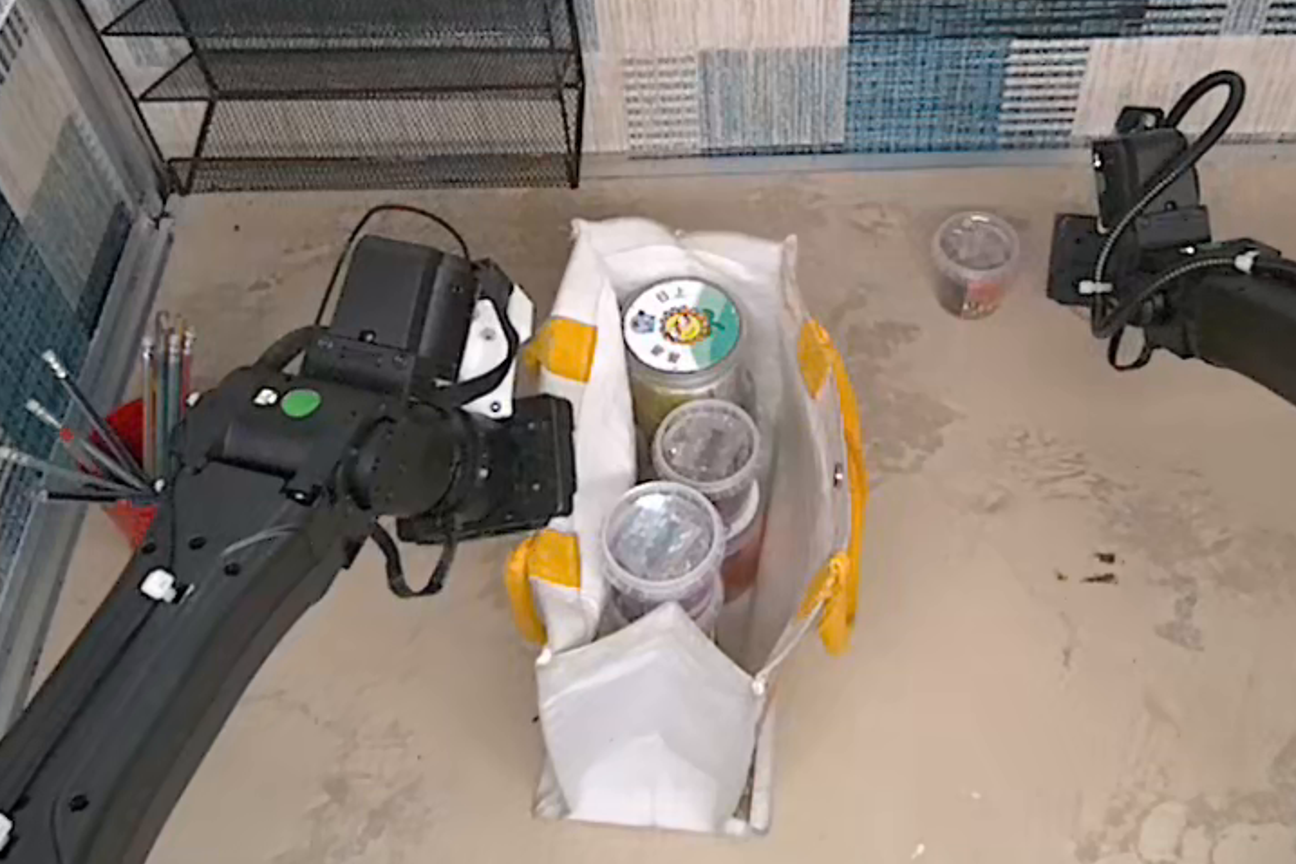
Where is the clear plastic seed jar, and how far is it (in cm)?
(976, 252), 111.1 cm
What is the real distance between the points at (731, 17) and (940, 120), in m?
0.223
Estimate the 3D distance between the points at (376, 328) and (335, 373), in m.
0.027
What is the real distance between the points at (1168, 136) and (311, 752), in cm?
68.9
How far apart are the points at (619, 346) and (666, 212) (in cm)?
38.7
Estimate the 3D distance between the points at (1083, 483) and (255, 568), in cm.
67.2
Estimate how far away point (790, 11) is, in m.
1.151
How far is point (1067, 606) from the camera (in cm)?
96.2
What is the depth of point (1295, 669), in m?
0.930
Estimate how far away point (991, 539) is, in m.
0.997
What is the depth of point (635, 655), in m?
0.749
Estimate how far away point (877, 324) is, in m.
1.116
